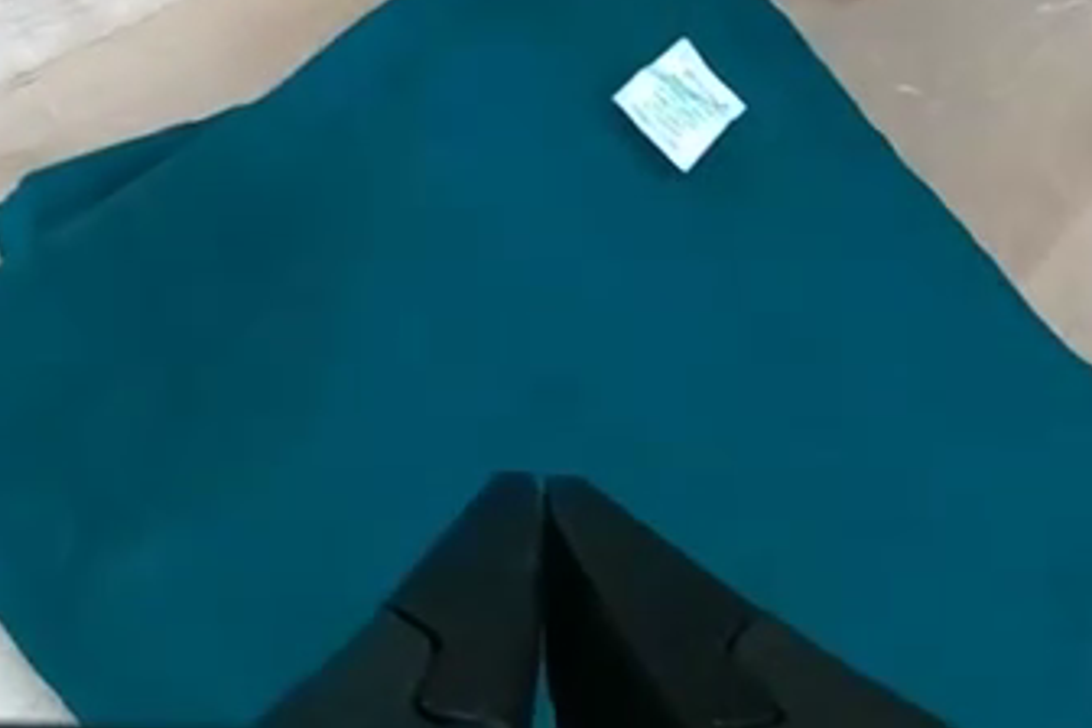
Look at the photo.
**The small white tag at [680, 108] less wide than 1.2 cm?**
No

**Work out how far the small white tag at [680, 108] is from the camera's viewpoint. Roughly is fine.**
About 28 cm

